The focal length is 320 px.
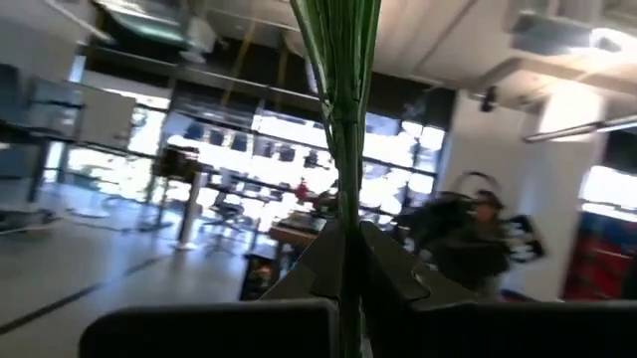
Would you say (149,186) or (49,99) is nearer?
(49,99)

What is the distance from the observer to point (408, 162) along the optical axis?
187.88 inches

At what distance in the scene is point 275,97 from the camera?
4684 mm

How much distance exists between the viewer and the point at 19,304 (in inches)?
75.01

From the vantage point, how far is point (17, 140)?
2.823 meters

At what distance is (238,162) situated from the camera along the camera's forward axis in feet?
14.938

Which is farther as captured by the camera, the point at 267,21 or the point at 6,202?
the point at 267,21

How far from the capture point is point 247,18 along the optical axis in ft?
13.743

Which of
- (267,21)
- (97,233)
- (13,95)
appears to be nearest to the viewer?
(13,95)

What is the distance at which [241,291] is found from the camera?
8.255ft

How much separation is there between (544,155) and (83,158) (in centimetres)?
637.5

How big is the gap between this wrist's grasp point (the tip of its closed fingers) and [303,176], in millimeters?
4471

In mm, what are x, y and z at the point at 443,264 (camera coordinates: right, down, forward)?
(141, 95, 372)

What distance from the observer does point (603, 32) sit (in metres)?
2.609

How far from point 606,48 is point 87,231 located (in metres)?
5.337

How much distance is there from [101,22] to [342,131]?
5.341 metres

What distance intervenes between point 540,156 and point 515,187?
545mm

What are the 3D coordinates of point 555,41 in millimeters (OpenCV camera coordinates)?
(2063, -1243, 2805)

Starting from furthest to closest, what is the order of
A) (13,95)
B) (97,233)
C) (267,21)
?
(267,21) > (97,233) > (13,95)

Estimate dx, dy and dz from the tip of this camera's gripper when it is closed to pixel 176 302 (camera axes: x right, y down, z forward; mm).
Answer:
(-1110, 896, 2314)

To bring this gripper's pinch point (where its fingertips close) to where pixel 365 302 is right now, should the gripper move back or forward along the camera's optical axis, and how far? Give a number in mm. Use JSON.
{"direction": "back", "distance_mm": 22}

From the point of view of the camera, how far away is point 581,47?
282.2 centimetres

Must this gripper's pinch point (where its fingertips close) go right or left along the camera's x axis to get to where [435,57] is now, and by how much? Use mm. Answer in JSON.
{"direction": "right", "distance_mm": 1469}

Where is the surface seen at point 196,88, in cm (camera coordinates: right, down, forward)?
(-181.0, -136.1, 463.3)

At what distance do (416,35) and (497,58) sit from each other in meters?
1.065

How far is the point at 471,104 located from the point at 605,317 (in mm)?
5380
